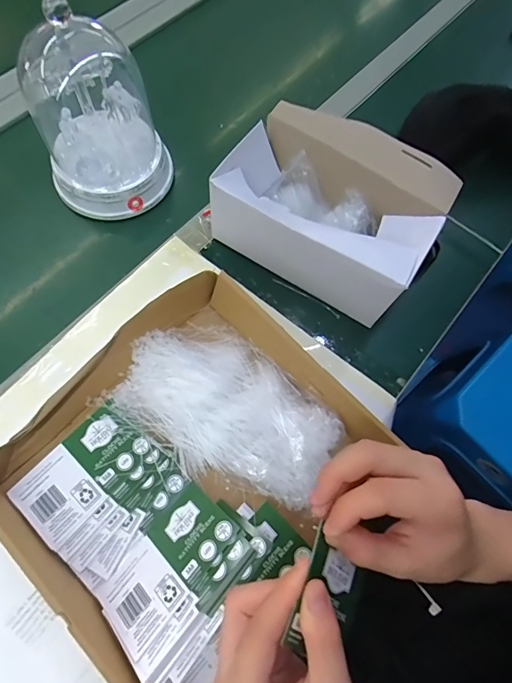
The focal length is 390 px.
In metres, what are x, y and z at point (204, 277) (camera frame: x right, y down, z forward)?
(-0.057, -0.070, 0.431)

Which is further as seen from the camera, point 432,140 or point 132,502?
point 432,140

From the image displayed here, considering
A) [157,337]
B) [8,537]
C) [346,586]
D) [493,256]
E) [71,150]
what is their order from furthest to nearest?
[493,256], [71,150], [157,337], [8,537], [346,586]

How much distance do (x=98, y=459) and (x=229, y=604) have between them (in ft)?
0.663

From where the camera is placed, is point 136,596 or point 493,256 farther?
point 493,256

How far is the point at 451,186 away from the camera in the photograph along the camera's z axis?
1.452 ft

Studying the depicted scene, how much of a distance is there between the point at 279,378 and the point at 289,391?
0.017 metres

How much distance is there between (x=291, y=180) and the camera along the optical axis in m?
0.459

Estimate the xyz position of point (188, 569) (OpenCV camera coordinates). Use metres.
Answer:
(-0.059, 0.199, 0.345)

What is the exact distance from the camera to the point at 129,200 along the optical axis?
0.499 m

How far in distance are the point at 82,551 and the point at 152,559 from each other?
65 millimetres

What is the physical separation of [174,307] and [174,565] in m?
0.252

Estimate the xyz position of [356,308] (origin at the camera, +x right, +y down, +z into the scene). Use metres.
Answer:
(0.119, -0.039, 0.465)

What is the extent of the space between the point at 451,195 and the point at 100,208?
415mm

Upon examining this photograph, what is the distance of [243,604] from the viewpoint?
239 millimetres

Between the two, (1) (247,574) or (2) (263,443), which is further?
(2) (263,443)

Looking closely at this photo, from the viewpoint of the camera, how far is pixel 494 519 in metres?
0.308

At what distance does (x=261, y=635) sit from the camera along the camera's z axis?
220mm

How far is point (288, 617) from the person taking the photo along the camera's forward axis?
0.725 feet

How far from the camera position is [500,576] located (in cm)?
28.1

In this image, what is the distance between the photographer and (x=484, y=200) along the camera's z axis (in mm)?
584

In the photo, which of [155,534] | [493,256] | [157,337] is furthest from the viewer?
[493,256]

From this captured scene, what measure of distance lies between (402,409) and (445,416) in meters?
0.188
